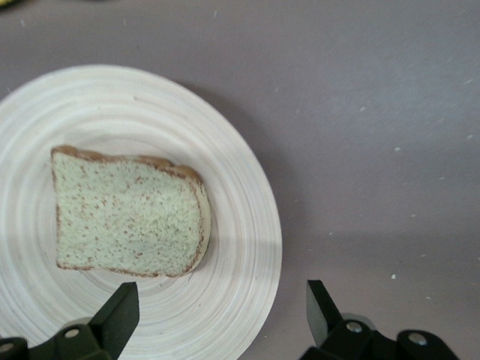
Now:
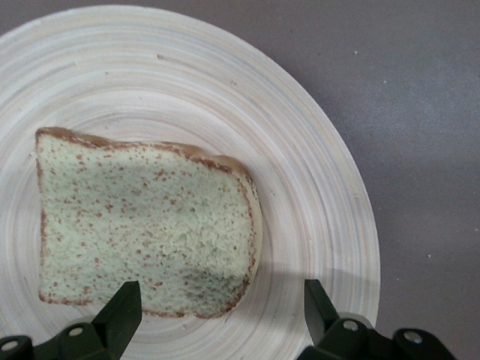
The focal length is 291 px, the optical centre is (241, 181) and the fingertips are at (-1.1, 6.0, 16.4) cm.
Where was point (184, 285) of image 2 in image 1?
[157, 255]
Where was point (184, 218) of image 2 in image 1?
[156, 209]
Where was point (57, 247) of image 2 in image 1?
[68, 230]
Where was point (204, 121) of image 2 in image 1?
[168, 141]
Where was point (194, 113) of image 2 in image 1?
[161, 136]
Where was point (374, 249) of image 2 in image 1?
[278, 228]
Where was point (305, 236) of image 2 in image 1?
[238, 220]
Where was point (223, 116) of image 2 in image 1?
[180, 138]
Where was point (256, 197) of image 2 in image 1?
[204, 194]
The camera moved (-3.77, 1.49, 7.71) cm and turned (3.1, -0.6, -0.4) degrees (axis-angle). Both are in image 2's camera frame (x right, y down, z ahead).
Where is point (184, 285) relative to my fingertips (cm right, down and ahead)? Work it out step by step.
In image 1: (157, 255)
Lens distortion: small
With the camera's turn undone = (157, 255) rotated by (-3.1, 0.6, 0.4) degrees = (158, 271)
Parallax in x = 158 - 184 = -26 px
Pixels from centre = 158 - 241 = -83 px
Depth = (focal length · move right - pixels from centre · move ahead) / parallax = (291 · (-3.77) - (-83) · 7.71) / (-26) = (-1097.07 - (-639.93)) / (-26) = -457.14 / (-26) = 17.6 cm
Right of the camera = (x - centre x) · depth / focal length = (184 - 241) · 17.6 / 291 = -3.4 cm
Down from the camera = (y - centre y) · depth / focal length = (285 - 181) · 17.6 / 291 = 6.3 cm
Offset = (right, down, depth) - fingertips = (-3.4, 6.3, 17.6) - (-1.1, 6.0, 16.4) = (-2.3, 0.3, 1.2) cm
Is that point where the fingertips would close? maybe
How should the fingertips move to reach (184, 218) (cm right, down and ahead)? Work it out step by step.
In image 1: (156, 209)
Lens distortion: small
With the camera's turn undone = (156, 209) rotated by (-3.1, 0.6, 0.4) degrees = (158, 224)
Parallax in x = 158 - 184 = -26 px
Pixels from centre = 158 - 241 = -83 px
Depth = (focal length · move right - pixels from centre · move ahead) / parallax = (291 · (-3.77) - (-83) · 7.71) / (-26) = (-1097.07 - (-639.93)) / (-26) = -457.14 / (-26) = 17.6 cm
Right of the camera = (x - centre x) · depth / focal length = (184 - 241) · 17.6 / 291 = -3.4 cm
Down from the camera = (y - centre y) · depth / focal length = (218 - 181) · 17.6 / 291 = 2.2 cm
Offset = (right, down, depth) - fingertips = (-3.4, 2.2, 17.6) - (-1.1, 6.0, 16.4) = (-2.3, -3.8, 1.2) cm
Is that point where the fingertips would close? no
